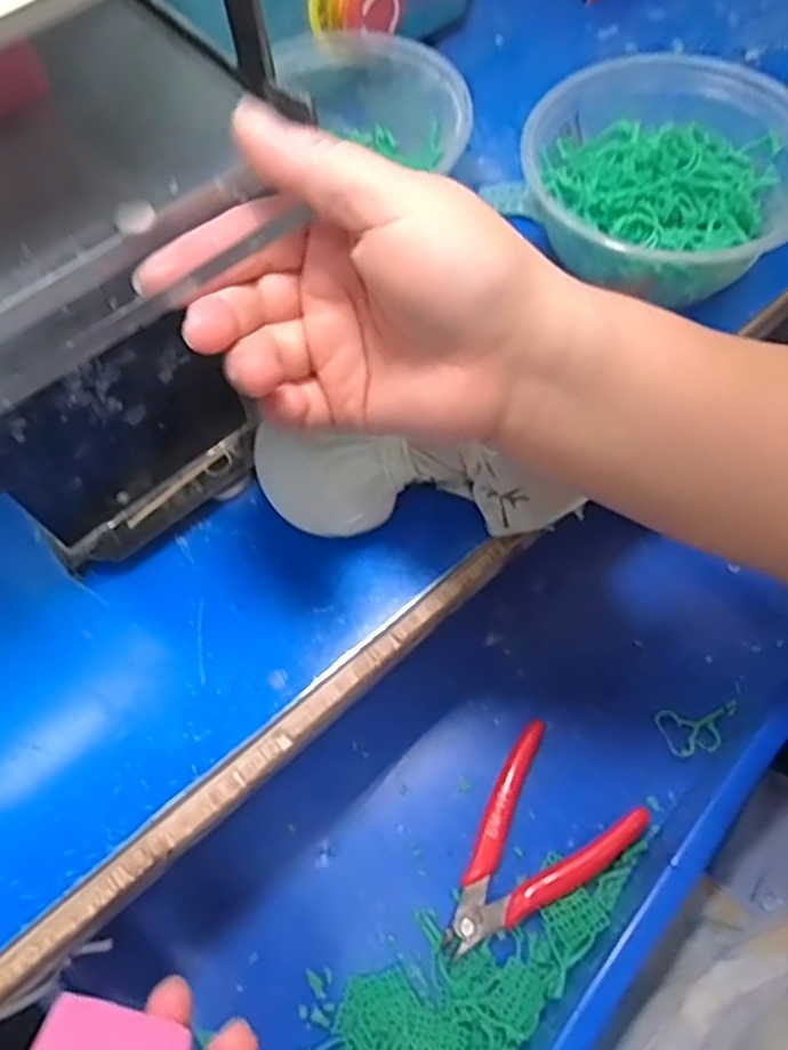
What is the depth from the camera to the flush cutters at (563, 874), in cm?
39.4
